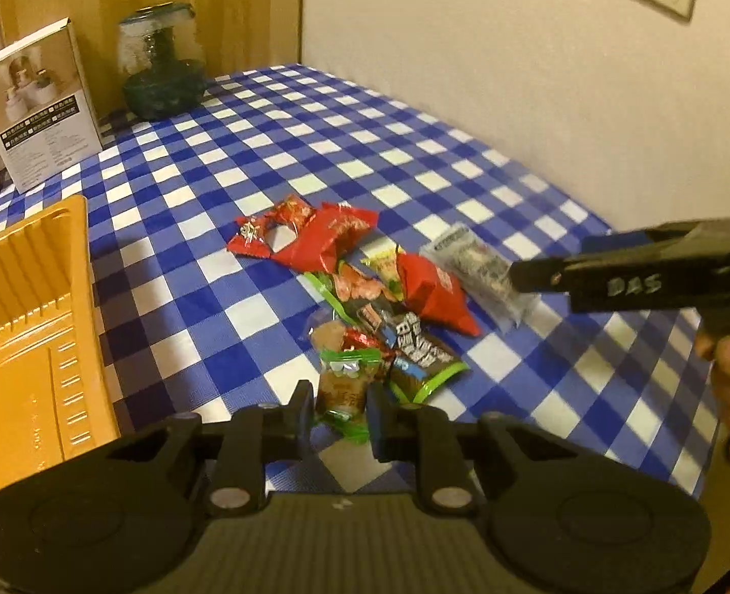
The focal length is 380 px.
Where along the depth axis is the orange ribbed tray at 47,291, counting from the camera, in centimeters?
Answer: approx. 21.9 cm
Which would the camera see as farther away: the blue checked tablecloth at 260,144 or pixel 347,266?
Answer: the blue checked tablecloth at 260,144
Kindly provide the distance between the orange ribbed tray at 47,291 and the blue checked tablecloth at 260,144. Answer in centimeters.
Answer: approx. 27.5 cm
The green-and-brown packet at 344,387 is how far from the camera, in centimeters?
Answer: approx. 15.3 cm
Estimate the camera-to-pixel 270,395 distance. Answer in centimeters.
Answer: approx. 20.2 cm
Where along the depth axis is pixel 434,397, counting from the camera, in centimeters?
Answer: approx. 21.0 cm
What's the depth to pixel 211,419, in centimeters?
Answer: approx. 18.7 cm
